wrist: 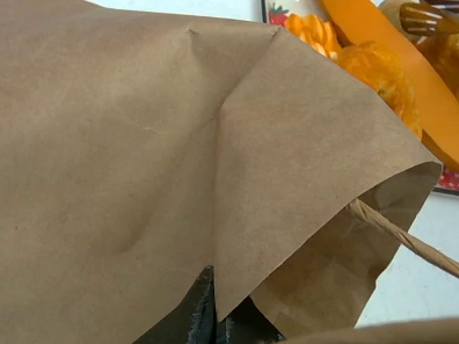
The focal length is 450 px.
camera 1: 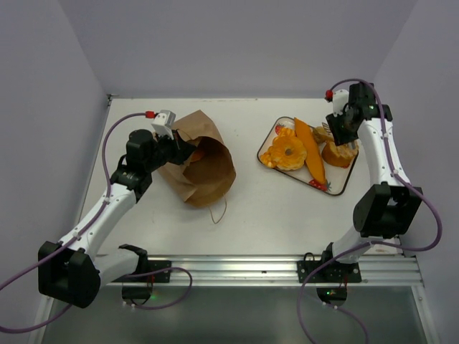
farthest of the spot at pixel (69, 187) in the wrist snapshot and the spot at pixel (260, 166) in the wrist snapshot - the spot at pixel (69, 187) in the wrist snapshot
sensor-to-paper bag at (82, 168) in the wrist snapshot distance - 19.1 centimeters
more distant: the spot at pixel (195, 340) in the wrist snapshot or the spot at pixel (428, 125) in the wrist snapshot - the spot at pixel (428, 125) in the wrist snapshot
